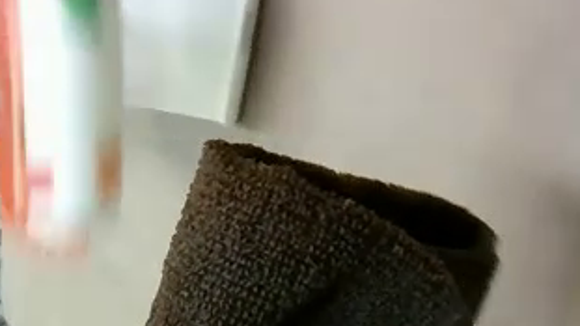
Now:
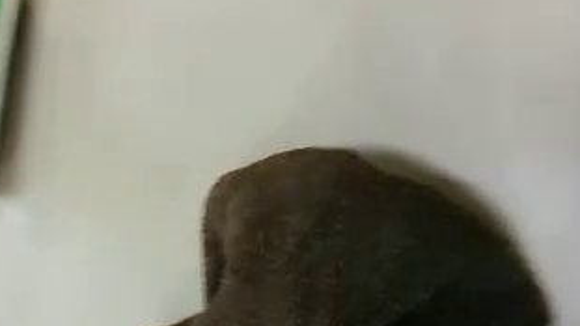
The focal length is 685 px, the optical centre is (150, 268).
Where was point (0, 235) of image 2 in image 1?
hidden
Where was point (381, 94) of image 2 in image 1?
out of view
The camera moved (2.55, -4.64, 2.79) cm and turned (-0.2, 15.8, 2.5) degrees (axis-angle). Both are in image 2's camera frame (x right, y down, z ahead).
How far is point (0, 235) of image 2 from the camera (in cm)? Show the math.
In image 1: hidden, so can't triangulate
Depth ≈ 34.6 cm
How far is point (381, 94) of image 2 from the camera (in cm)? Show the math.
In image 1: out of view, so can't triangulate
Depth ≈ 18.6 cm
